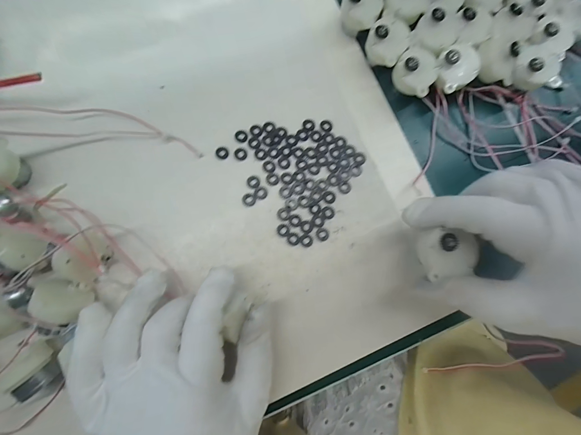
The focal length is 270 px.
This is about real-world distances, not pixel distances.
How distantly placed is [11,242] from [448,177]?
1.070 ft

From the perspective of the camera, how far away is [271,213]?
216 mm

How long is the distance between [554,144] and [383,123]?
15.0cm

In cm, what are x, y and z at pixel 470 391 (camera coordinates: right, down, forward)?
(12.2, 11.8, 18.5)

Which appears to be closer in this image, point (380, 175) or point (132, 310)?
point (132, 310)

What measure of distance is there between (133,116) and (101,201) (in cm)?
7.1

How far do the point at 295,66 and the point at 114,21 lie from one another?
0.511ft

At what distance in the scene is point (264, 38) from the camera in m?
0.238

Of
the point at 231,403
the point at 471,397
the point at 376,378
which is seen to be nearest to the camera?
the point at 231,403

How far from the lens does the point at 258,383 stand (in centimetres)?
17.0

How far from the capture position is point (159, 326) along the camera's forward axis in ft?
0.523

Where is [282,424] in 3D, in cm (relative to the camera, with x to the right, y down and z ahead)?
(-0.7, 18.7, 24.8)

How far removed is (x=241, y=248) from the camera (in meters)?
0.211

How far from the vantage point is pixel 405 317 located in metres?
0.208

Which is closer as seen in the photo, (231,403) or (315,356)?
(231,403)

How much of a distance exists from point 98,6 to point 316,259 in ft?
0.909

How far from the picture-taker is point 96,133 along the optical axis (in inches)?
8.64

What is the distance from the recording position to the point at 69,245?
0.568ft

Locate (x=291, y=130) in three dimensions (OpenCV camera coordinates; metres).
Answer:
(0.001, -0.072, 0.226)

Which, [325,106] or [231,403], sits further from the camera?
[325,106]

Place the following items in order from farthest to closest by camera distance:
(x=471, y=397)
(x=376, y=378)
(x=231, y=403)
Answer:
(x=376, y=378)
(x=471, y=397)
(x=231, y=403)

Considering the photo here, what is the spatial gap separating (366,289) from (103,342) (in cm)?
17.4

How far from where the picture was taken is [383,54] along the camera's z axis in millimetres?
215
